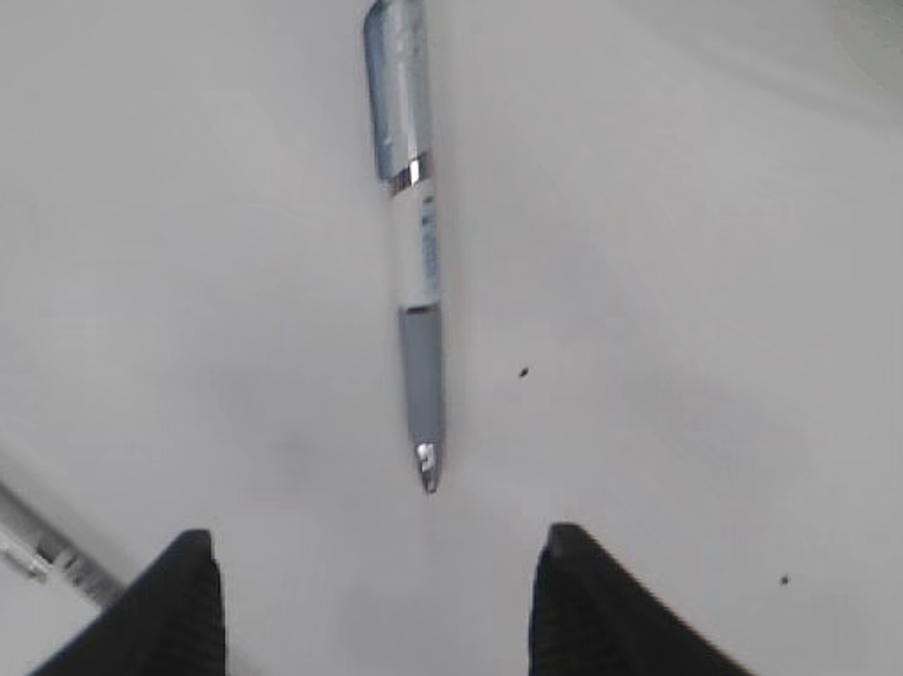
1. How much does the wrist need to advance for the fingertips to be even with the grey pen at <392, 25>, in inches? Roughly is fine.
6 inches.
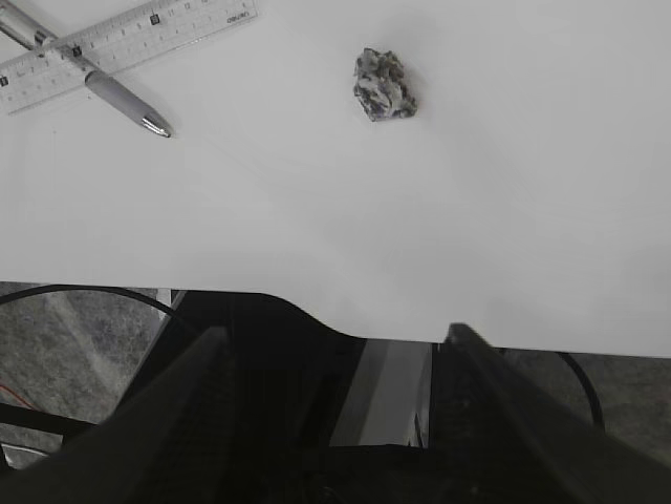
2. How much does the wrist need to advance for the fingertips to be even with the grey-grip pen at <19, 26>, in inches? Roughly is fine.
9 inches.
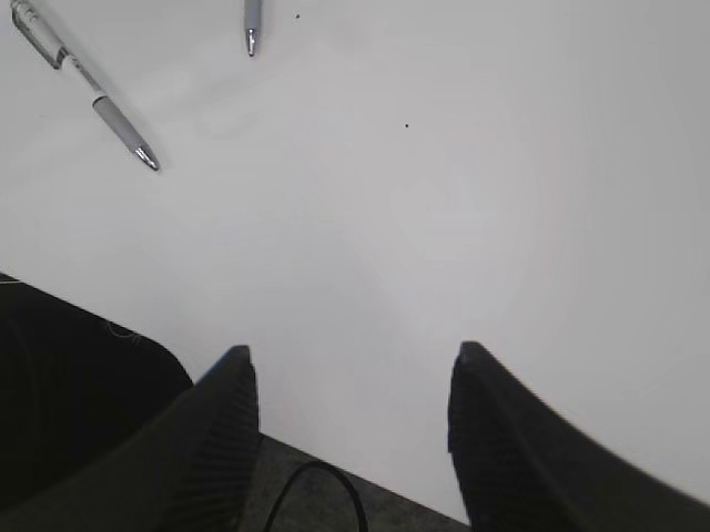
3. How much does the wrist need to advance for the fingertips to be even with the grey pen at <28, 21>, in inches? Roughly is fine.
11 inches.
